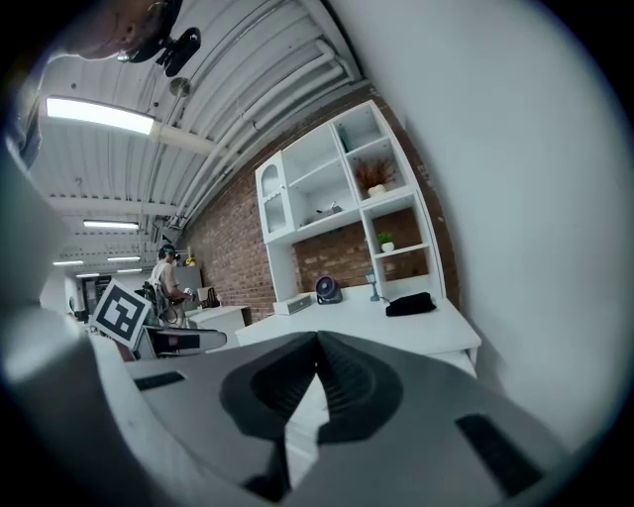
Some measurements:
Q1. Check whether the point at [306, 230] lies at a greater depth than the point at [400, 319].
A1. yes

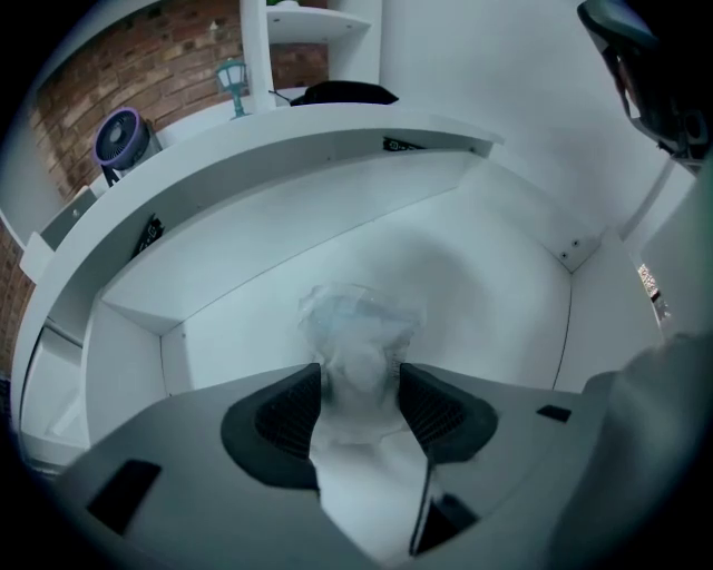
Q2. Check whether the point at [436, 271] lies at a greater depth than the point at [282, 318].
A2. yes

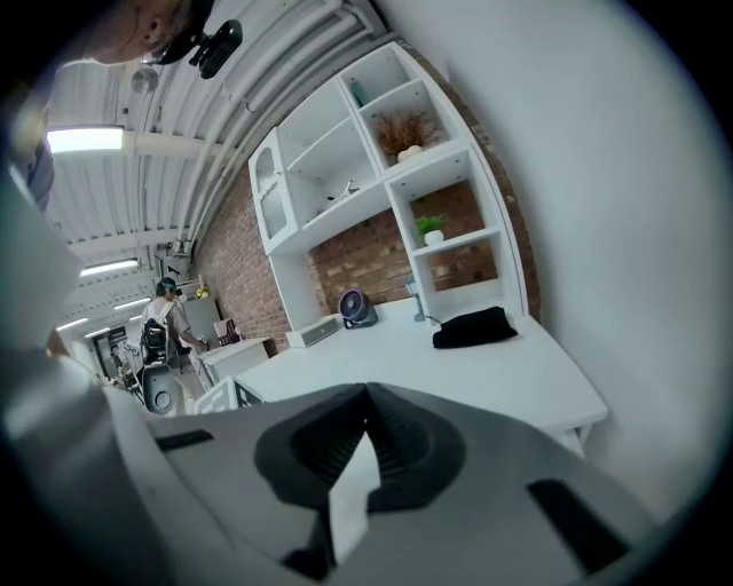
Q3. Check whether the point at [277, 220] lies at a greater depth than the point at [217, 204].
A3. no

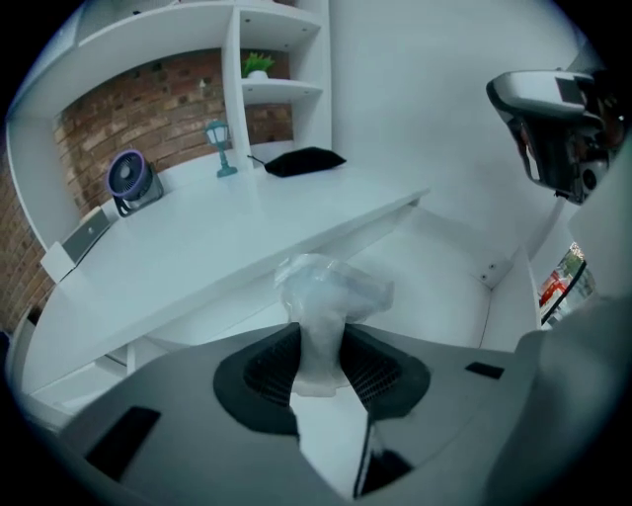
Q4. Check whether the point at [249, 247] lies at a greater depth than the point at [278, 121].
A4. no

